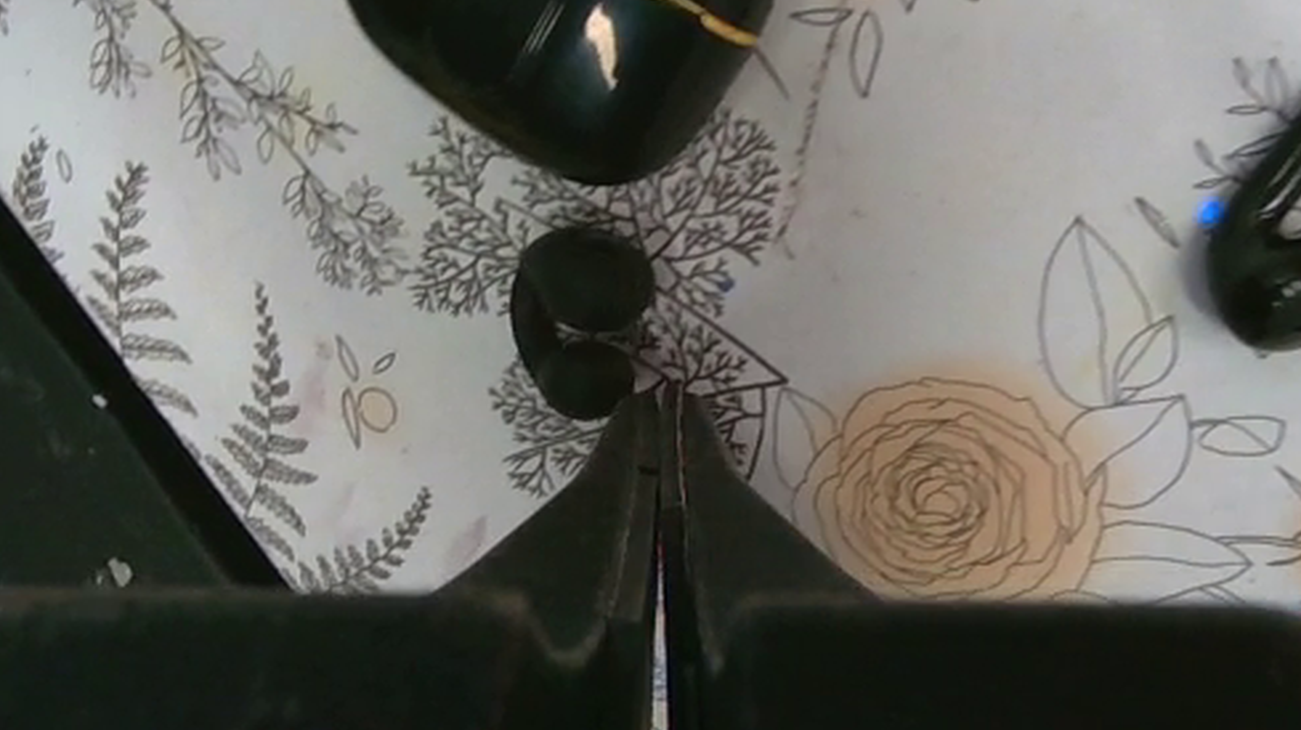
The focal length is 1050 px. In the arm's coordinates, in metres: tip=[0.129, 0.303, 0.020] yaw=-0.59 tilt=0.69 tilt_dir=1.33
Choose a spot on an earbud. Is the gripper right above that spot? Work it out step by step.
Earbud: at (585, 282)
Going straight down, the gripper lands at: (677, 399)
Offset right in the picture ≈ -0.011 m
Offset up in the picture ≈ 0.019 m
Picture right, in the arm's axes = (cos(yaw), sin(yaw)) = (cos(-0.59), sin(-0.59)) = (0.831, -0.556)
Picture up, in the arm's axes = (-sin(yaw), cos(yaw)) = (0.556, 0.831)
Move = offset right × picture right + offset up × picture up = -0.011 × (0.831, -0.556) + 0.019 × (0.556, 0.831) = (0.001, 0.022) m
New position = tip + move = (0.129, 0.303) + (0.001, 0.022) = (0.130, 0.325) m
Length of the move = √(0.001² + 0.022²) = 0.022 m
Lined up (within 0.02 m)? 0.022 ≥ 0.02, so no
